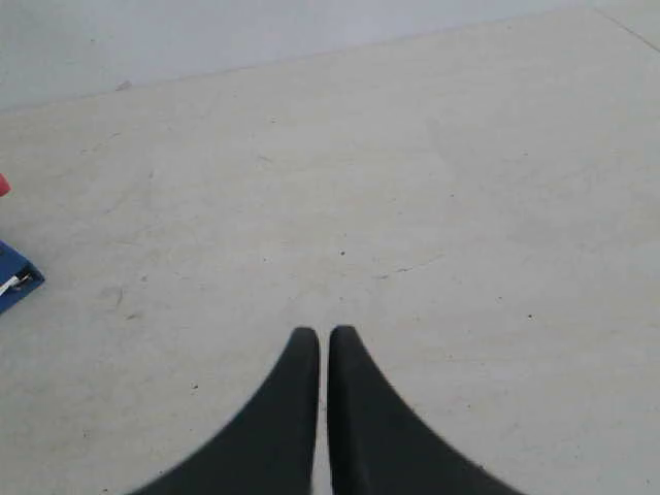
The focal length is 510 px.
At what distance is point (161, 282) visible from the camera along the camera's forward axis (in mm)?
373

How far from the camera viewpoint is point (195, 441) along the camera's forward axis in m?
0.273

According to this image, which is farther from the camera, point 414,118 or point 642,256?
point 414,118

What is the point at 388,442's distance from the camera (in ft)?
0.234

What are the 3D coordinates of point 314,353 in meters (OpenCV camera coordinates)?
(-0.003, 0.025, 0.103)

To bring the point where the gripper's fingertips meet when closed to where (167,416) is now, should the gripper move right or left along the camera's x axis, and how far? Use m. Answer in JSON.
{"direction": "left", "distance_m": 0.090}

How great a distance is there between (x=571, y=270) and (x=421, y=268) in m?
0.093

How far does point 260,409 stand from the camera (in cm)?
8.1

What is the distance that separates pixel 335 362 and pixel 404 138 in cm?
39.4

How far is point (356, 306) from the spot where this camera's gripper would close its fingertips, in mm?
208

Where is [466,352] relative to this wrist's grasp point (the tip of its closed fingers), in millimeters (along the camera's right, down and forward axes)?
(79, 39, 169)

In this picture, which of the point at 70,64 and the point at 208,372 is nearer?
the point at 208,372

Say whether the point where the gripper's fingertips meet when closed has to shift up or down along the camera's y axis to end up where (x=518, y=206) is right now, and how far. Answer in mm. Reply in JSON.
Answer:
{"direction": "up", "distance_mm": 47}

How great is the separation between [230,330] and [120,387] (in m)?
0.072

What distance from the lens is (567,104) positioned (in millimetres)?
472

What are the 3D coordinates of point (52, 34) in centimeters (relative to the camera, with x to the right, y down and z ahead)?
(-32.6, -22.7, 60.5)

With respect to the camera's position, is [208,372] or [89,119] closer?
[208,372]

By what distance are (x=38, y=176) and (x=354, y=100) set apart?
1.094ft

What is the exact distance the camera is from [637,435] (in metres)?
0.241

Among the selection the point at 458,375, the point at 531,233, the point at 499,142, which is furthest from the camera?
the point at 499,142

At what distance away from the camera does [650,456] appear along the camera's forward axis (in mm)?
233

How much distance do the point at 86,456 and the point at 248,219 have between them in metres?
0.200

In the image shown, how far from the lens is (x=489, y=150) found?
43.6 cm

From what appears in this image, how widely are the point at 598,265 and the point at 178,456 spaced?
271 mm

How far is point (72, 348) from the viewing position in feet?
1.108

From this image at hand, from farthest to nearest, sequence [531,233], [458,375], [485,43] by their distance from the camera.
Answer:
[485,43] > [531,233] > [458,375]

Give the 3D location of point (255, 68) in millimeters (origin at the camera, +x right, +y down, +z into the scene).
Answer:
(-93, -202, 650)
